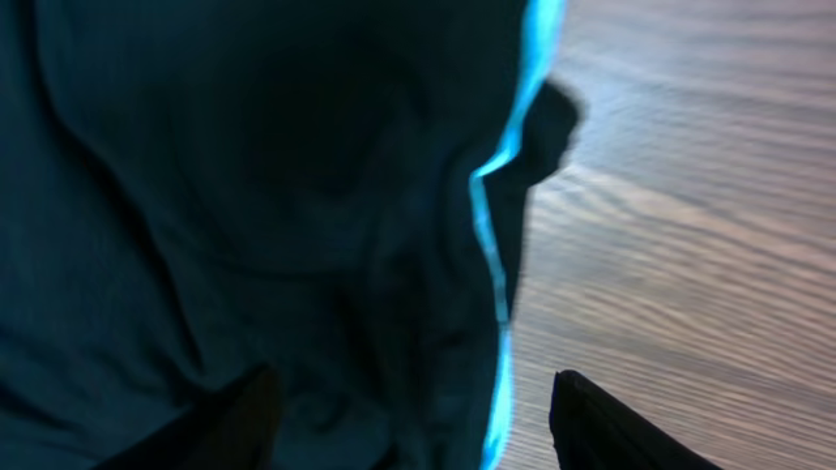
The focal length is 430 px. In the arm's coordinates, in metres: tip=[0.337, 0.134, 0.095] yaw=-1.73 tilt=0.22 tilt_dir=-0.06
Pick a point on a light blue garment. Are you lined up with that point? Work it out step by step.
Light blue garment: pixel (538, 45)
Where the gripper would land: (422, 263)
Gap right in the picture ≈ 0.043 m
Gap up in the picture ≈ 0.089 m
Picture right, in the arm's axes = (cos(yaw), sin(yaw)) = (cos(-1.73), sin(-1.73)) = (-0.159, -0.987)
Picture up, in the arm's axes = (-sin(yaw), cos(yaw)) = (0.987, -0.159)
Move = gap right × picture right + gap up × picture up = 0.043 × (-0.159, -0.987) + 0.089 × (0.987, -0.159) = (0.081, -0.057) m
New position = tip + move = (0.337, 0.134) + (0.081, -0.057) = (0.418, 0.077) m
Length of the move = √(0.081² + (-0.057)²) = 0.099 m
Lined up (within 0.02 m)? 0.099 ≥ 0.02, so no
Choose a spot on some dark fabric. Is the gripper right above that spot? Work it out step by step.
Dark fabric: pixel (248, 139)
Where the gripper would land: (422, 263)
Gap right in the picture ≈ -0.073 m
Gap up in the picture ≈ 0.052 m
Picture right, in the arm's axes = (cos(yaw), sin(yaw)) = (cos(-1.73), sin(-1.73)) = (-0.159, -0.987)
Picture up, in the arm's axes = (-sin(yaw), cos(yaw)) = (0.987, -0.159)
Move = gap right × picture right + gap up × picture up = -0.073 × (-0.159, -0.987) + 0.052 × (0.987, -0.159) = (0.063, 0.064) m
New position = tip + move = (0.337, 0.134) + (0.063, 0.064) = (0.400, 0.198) m
Length of the move = √(0.063² + 0.064²) = 0.090 m
Lined up (within 0.02 m)? 0.090 ≥ 0.02, so no
